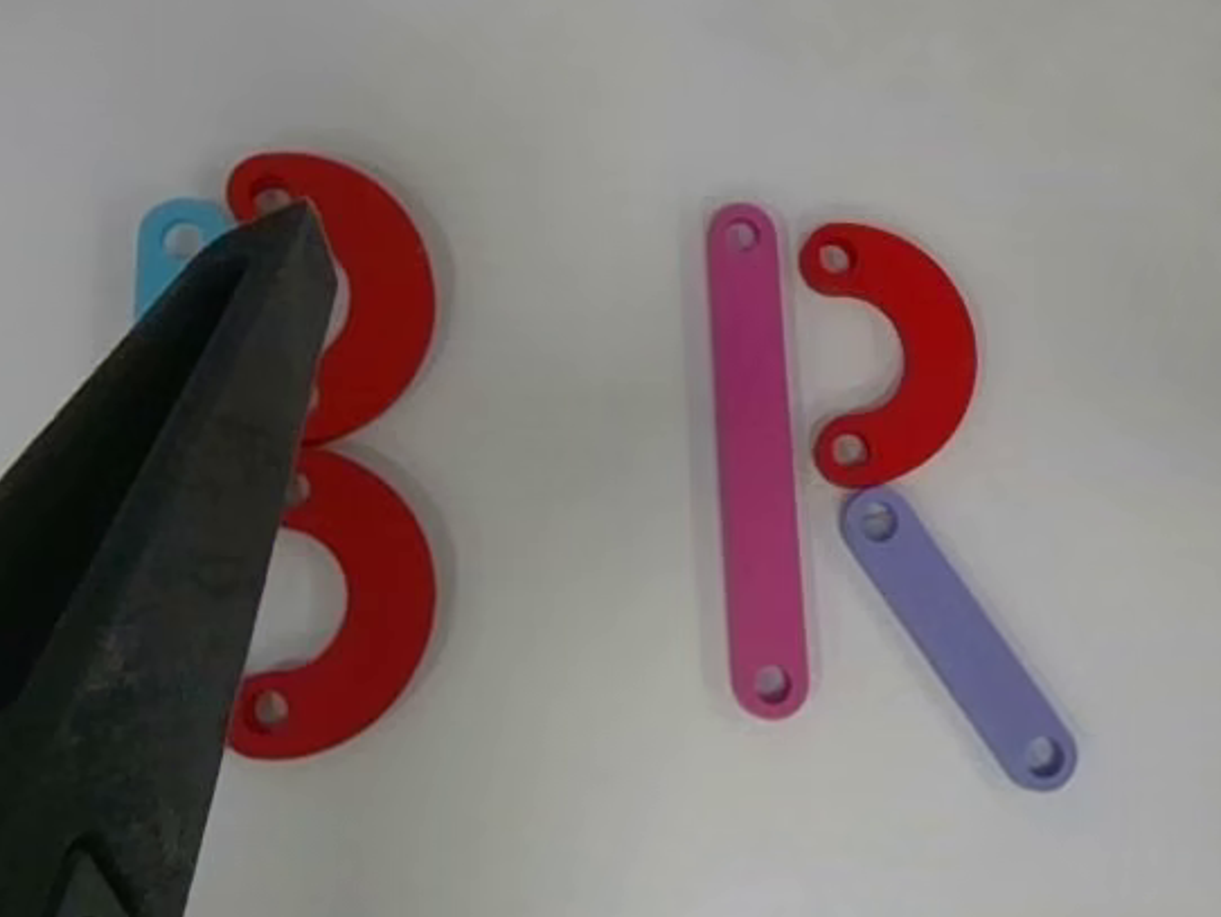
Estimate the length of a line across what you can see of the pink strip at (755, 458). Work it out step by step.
Real span ≈ 13.0 cm
Edge pixels: (740, 203), (772, 718)
Apparent span = √((772 - 740)² + (718 - 203)²) = 516 px
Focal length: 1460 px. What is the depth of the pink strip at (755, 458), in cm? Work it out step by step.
Distance = focal length · real span / apparent span = 1460 · 13.0 / 516 = 36.8 cm
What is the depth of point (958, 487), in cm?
37.7
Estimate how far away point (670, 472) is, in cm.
36.5
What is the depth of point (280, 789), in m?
0.33
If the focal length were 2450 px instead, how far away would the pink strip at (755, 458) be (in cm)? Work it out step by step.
Distance = focal length · real span / apparent span = 2450 · 13.0 / 516 = 61.7 cm
